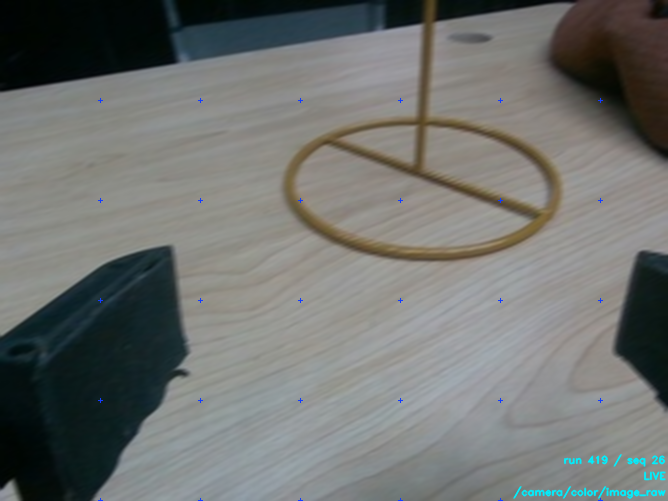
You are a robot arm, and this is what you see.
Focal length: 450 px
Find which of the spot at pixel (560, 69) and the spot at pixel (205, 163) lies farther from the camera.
the spot at pixel (560, 69)

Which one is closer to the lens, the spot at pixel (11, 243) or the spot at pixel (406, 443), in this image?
the spot at pixel (406, 443)

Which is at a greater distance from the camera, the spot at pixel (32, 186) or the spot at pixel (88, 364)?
the spot at pixel (32, 186)

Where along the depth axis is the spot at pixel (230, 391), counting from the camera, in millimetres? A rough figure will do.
165 mm

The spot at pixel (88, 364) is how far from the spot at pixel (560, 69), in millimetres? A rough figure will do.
472 mm

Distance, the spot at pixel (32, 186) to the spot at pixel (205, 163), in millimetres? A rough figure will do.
106 mm

